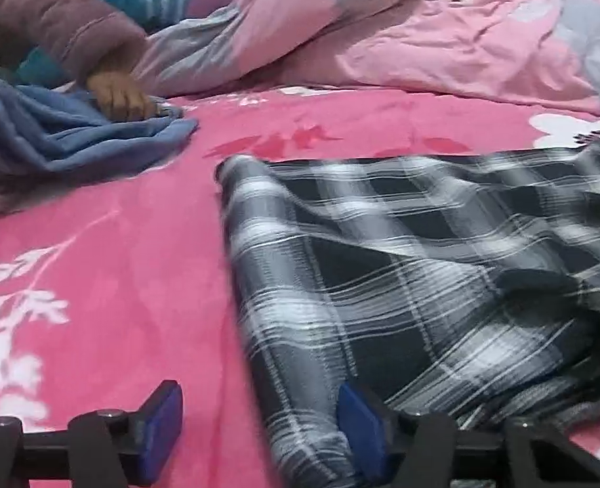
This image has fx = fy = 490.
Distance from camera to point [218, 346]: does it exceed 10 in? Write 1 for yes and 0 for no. 0
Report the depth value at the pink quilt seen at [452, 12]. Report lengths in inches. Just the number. 28
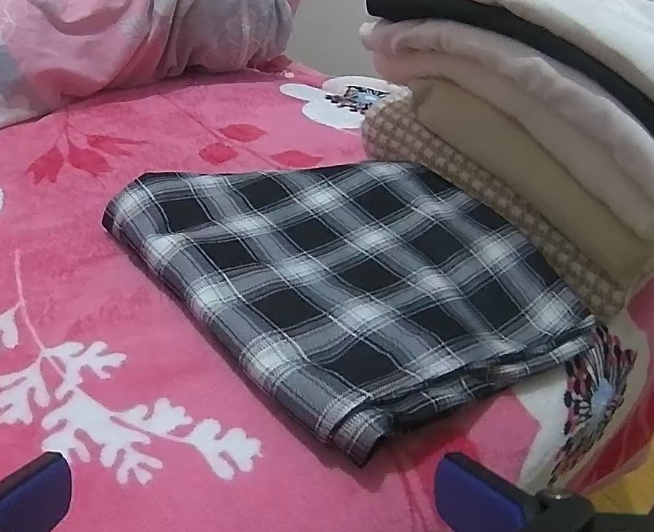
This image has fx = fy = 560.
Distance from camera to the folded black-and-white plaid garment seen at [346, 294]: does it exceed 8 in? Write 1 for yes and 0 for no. 1
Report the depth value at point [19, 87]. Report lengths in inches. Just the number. 21
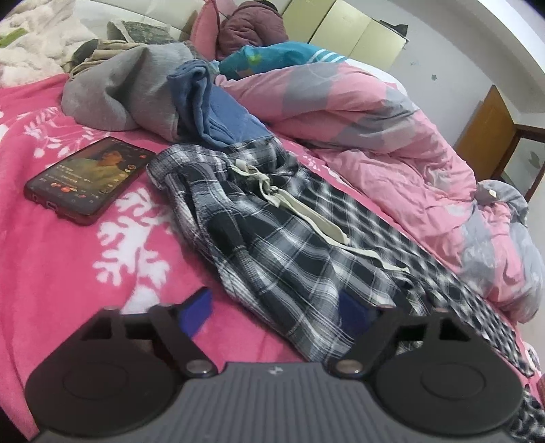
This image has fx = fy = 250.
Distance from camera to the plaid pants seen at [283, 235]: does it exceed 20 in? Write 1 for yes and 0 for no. 0
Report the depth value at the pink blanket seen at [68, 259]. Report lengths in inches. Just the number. 5
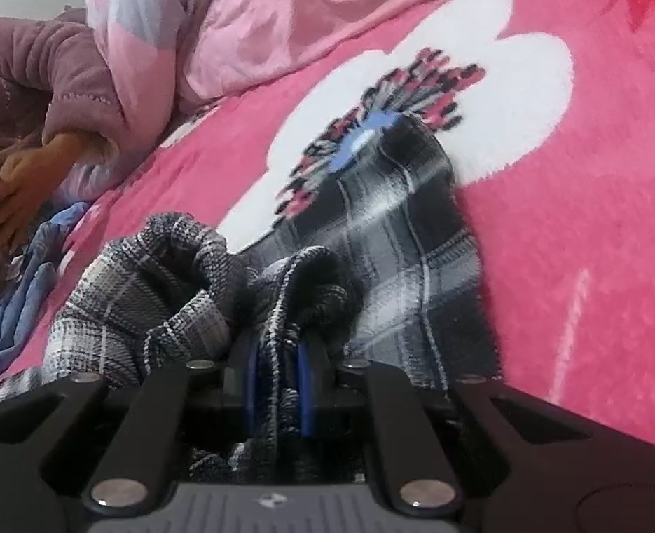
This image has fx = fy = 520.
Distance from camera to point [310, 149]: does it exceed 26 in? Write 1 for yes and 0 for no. 0
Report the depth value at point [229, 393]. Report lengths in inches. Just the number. 4
